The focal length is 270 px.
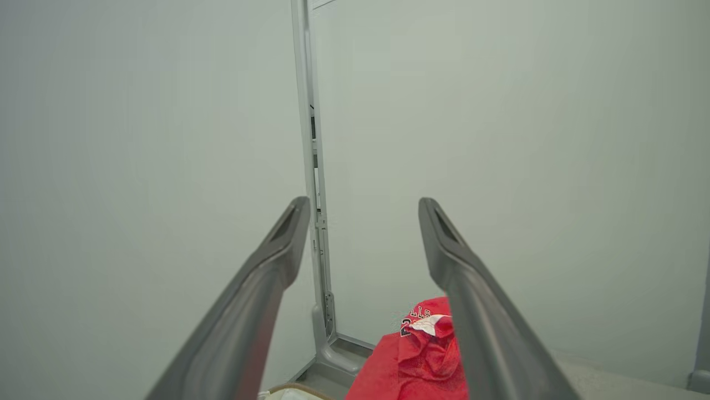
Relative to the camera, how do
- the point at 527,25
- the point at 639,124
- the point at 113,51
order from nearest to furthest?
the point at 113,51 < the point at 639,124 < the point at 527,25

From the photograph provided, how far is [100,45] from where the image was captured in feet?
1.262

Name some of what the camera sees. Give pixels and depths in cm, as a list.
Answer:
- pale wall (138, 111): 44.0 cm

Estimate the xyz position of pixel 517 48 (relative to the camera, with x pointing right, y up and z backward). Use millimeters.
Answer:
(369, 326, -606)

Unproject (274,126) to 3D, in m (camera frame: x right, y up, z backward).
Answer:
(-0.208, 0.166, -0.700)

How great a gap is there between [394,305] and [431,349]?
1.623ft

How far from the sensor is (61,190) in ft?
1.179

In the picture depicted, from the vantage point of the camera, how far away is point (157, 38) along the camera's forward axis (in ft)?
1.492

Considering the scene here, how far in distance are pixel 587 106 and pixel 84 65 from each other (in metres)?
0.906

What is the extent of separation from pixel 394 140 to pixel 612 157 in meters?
0.490

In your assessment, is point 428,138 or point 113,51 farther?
point 428,138

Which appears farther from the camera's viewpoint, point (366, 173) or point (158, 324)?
point (366, 173)

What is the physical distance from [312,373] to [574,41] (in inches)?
45.68

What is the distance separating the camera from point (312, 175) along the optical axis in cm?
84.1

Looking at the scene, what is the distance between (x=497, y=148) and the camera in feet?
2.148

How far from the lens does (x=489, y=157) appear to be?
0.667 meters

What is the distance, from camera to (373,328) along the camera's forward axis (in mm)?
899

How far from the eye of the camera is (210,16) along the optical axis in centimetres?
53.3
